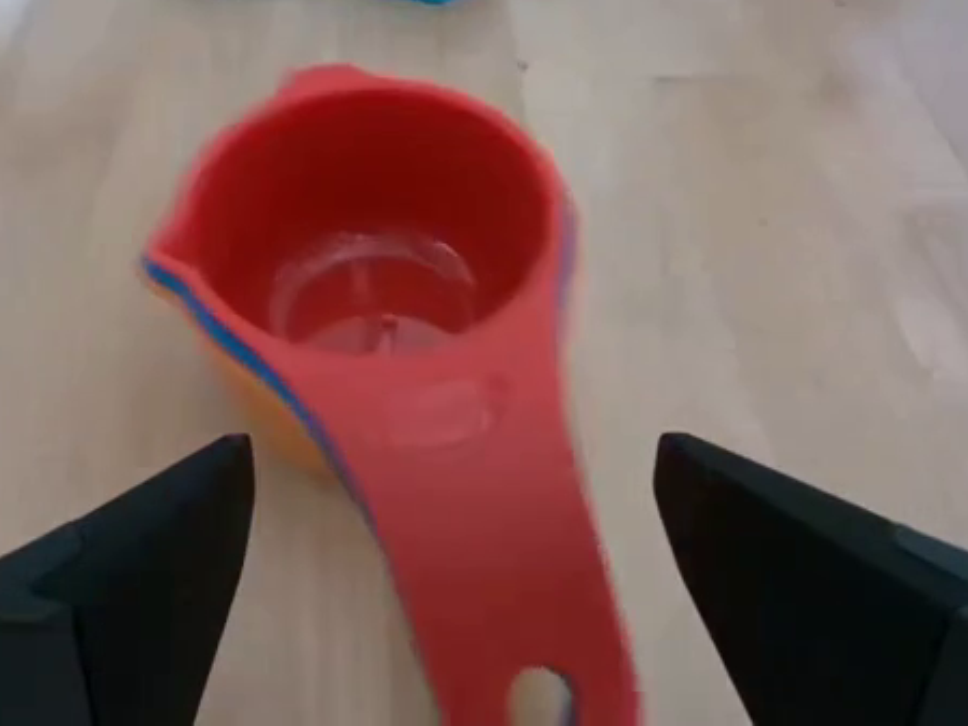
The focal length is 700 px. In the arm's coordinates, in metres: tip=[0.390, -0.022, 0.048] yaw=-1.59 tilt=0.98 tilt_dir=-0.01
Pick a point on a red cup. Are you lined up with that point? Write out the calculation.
Red cup: pixel (361, 253)
Going straight down, the gripper lands at: (451, 460)
Gap right in the image ≈ -0.017 m
Gap up in the image ≈ 0.074 m
Image right, in the arm's axes = (cos(yaw), sin(yaw)) = (cos(-1.59), sin(-1.59)) = (-0.019, -1.000)
Image up, in the arm's axes = (-sin(yaw), cos(yaw)) = (1.000, -0.019)
Move = gap right × image right + gap up × image up = -0.017 × (-0.019, -1.000) + 0.074 × (1.000, -0.019) = (0.074, 0.016) m
New position = tip + move = (0.390, -0.022) + (0.074, 0.016) = (0.464, -0.006) m
Length of the move = √(0.074² + 0.016²) = 0.076 m
Lined up (within 0.02 m)? 0.076 ≥ 0.02, so no
